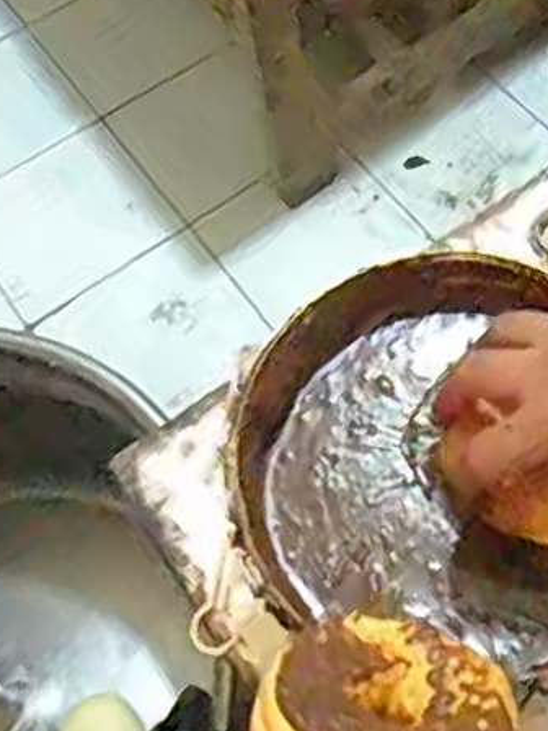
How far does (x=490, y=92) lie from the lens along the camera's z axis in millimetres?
1737

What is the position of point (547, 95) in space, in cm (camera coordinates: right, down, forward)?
(48.7, -48.0, 174.4)

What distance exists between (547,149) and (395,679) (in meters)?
1.51

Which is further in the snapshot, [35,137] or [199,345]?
[35,137]

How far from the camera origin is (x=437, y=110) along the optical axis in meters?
1.74

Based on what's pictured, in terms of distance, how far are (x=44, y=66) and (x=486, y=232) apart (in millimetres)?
1578

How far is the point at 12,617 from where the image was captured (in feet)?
3.60

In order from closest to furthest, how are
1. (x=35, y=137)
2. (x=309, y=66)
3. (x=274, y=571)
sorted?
1. (x=274, y=571)
2. (x=309, y=66)
3. (x=35, y=137)

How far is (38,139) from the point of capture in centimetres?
196.7

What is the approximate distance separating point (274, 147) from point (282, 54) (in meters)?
0.16

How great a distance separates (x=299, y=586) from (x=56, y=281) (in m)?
1.37

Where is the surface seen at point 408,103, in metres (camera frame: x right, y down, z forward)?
(0.232, -0.454, 1.726)

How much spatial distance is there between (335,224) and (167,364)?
1.202 ft

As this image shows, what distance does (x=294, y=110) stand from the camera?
168.0 cm

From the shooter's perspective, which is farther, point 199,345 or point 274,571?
point 199,345

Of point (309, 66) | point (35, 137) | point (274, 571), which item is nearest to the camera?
point (274, 571)

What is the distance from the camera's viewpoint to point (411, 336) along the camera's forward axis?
1.835 feet

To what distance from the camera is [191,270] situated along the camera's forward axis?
1775 millimetres

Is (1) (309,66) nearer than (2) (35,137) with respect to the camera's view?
Yes

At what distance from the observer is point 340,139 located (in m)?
1.72

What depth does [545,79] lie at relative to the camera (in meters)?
1.74

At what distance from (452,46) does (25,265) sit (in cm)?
83.6

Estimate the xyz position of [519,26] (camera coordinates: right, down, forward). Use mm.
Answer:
(431, -595, 1708)
